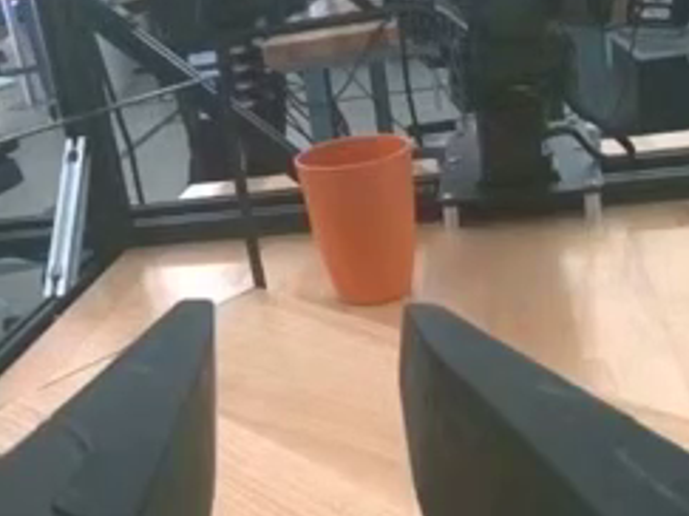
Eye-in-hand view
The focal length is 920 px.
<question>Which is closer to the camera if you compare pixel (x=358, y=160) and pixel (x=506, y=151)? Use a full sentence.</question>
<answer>Between pixel (x=358, y=160) and pixel (x=506, y=151), the one more in the foreground is pixel (x=358, y=160).</answer>
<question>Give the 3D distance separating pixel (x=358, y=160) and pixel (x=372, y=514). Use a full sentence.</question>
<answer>A string stretched from pixel (x=358, y=160) to pixel (x=372, y=514) would measure 32.7 centimeters.</answer>
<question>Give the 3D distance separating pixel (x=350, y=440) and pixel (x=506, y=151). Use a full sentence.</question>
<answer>distance from pixel (x=350, y=440) to pixel (x=506, y=151) is roughly 38.9 centimeters</answer>
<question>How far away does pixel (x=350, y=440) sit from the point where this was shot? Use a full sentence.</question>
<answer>The camera is separated from pixel (x=350, y=440) by 43.6 centimeters.</answer>
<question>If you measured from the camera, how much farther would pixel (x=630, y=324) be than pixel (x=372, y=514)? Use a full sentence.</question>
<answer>Relative to the camera, pixel (x=630, y=324) is deeper than pixel (x=372, y=514) by 19.4 centimeters.</answer>
